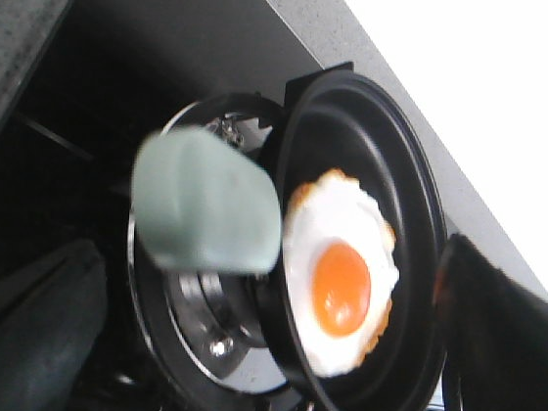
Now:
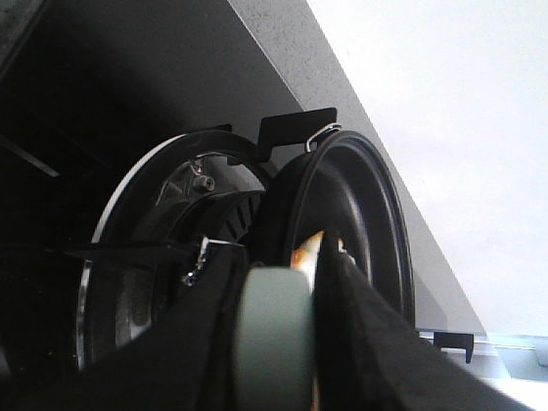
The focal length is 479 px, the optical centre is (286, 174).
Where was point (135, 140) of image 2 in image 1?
[167, 102]
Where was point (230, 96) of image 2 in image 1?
[255, 65]
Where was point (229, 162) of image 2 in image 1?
[260, 124]
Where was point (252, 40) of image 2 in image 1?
[274, 13]
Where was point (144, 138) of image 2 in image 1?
[175, 101]
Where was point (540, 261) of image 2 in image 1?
out of view
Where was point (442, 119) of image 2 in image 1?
[480, 81]
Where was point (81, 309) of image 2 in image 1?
[127, 242]
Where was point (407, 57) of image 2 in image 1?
[435, 19]
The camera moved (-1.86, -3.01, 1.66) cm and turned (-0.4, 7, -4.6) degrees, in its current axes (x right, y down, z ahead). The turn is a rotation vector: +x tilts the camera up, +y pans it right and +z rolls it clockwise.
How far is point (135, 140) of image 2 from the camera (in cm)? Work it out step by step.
In image 1: (167, 102)
Lens distortion: small
With the camera's turn undone = (167, 102) rotated by (0.4, -7, 4.6) degrees = (109, 84)
Disparity in y = 84 - 140 = -56 px
Pixels from centre = 84 - 174 = -90 px
Depth = (focal length · move down - pixels from centre · move ahead) / disparity = (479 · (-3.01) - (-90) · 1.66) / (-56) = (-1441.79 - (-149.4)) / (-56) = -1292.39 / (-56) = 23.1 cm
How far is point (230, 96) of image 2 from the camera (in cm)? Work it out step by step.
In image 1: (255, 65)
Lens distortion: small
With the camera's turn undone = (255, 65) rotated by (0.4, -7, 4.6) degrees = (205, 55)
Disparity in y = 55 - 96 = -41 px
Pixels from centre = 55 - 174 = -119 px
Depth = (focal length · move down - pixels from centre · move ahead) / disparity = (479 · (-3.01) - (-119) · 1.66) / (-41) = (-1441.79 - (-197.54)) / (-41) = -1244.25 / (-41) = 30.3 cm
